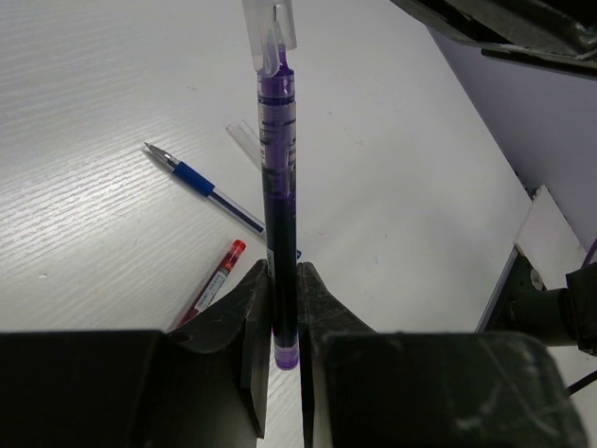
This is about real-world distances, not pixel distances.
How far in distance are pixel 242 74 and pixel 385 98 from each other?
0.192 meters

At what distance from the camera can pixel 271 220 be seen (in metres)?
0.109

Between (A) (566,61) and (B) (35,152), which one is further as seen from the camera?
(B) (35,152)

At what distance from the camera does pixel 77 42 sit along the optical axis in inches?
9.71

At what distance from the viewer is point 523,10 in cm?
7.5

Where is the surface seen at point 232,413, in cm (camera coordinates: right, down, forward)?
(-1.2, 3.4, 6.7)

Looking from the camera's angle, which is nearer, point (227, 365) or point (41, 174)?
point (227, 365)

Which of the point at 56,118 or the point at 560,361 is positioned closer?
the point at 56,118

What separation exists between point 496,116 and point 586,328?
38.4cm

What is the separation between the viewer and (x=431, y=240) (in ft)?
1.324

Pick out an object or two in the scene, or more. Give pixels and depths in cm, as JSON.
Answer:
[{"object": "held pen", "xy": [278, 185], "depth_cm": 10.2}]

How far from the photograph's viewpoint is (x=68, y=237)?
210 mm

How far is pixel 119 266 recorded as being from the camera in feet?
0.723

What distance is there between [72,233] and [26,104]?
0.082 metres

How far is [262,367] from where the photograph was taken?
111 mm

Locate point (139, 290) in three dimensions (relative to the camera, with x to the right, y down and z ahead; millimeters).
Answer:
(-96, 40, 223)

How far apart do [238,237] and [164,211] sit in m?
0.055

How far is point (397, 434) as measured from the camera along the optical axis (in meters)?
0.029
